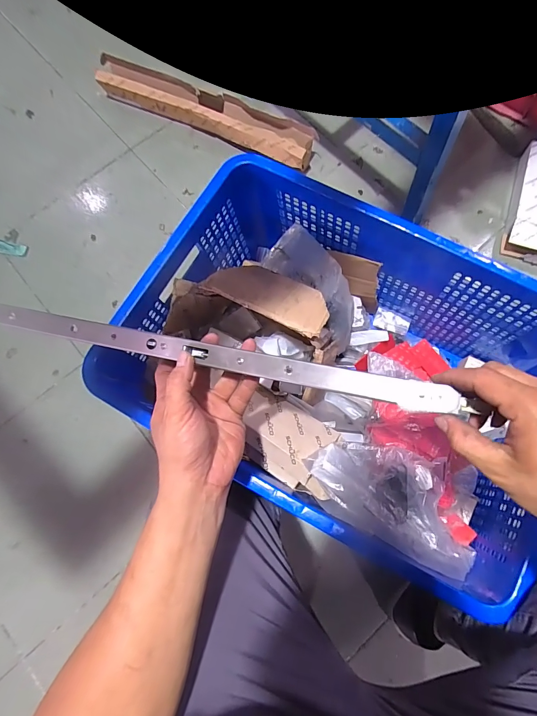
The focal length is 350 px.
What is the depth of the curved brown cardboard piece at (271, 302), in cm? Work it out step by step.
Endpoints: (217, 271), (327, 321)
Physical size ≈ 17.7 cm
Size in the image = sqrt((327 - 217)^2 + (321 - 271)^2) = 121 px
Depth = focal length * physical size / size in the image = 350 * 17.7 / 121 = 51.2 cm
